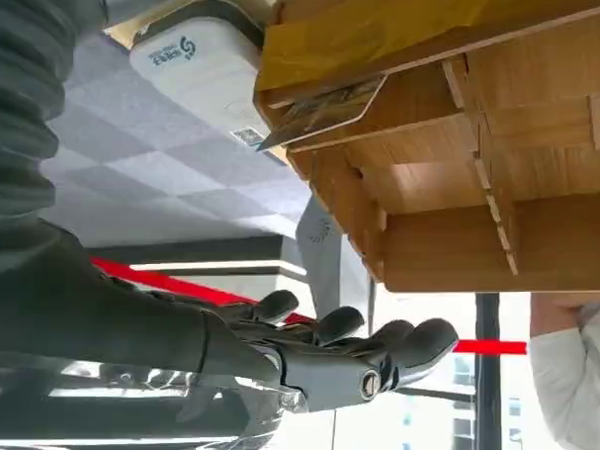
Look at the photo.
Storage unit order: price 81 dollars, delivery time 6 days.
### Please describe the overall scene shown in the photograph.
A black robotic hand with several fingers reaches in from the left, close to a wooden unit divided into compartments. A white device with rounded corners and a thin card are near the unit, and a checkered grey surface lies behind them. A red strip crosses the bright background, and part of a person in white clothing is visible at the right edge.

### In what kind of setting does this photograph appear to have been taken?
An indoor room with large windows.

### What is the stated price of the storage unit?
The stated price of the storage unit is 81 dollars.

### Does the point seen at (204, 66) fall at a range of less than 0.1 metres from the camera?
no

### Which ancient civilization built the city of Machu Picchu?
Machu Picchu was built by the Inca civilization.

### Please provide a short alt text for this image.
A black robotic hand extends near a wooden compartmented unit in a bright room.

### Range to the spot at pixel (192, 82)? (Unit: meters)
0.28 metres.

